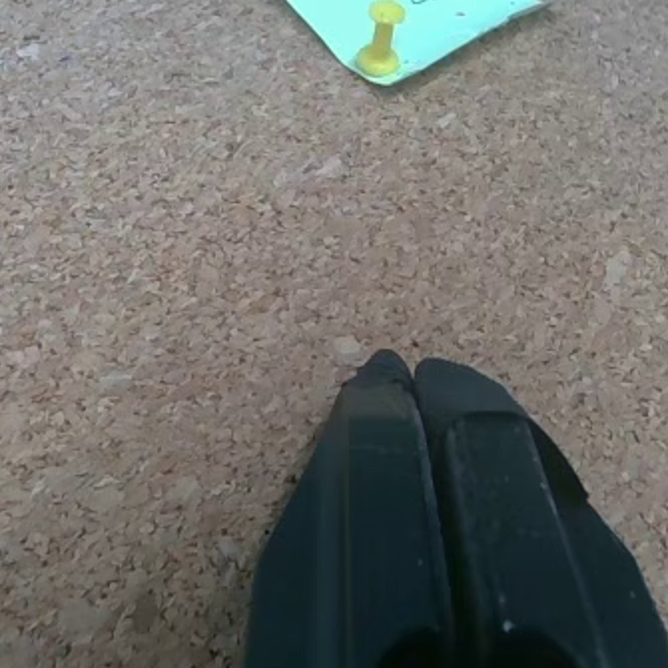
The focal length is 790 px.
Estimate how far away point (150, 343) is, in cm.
10.8
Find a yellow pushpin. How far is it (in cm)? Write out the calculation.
Location: (377, 60)
Edges: (377, 76), (383, 1)
Apparent size = sqrt((383 - 377)^2 + (76 - 1)^2) = 75 px
True size ≈ 1.4 cm
Depth = focal length * true size / apparent size = 790 * 1.4 / 75 = 14.7 cm
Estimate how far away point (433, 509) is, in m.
0.069
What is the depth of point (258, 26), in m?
0.152
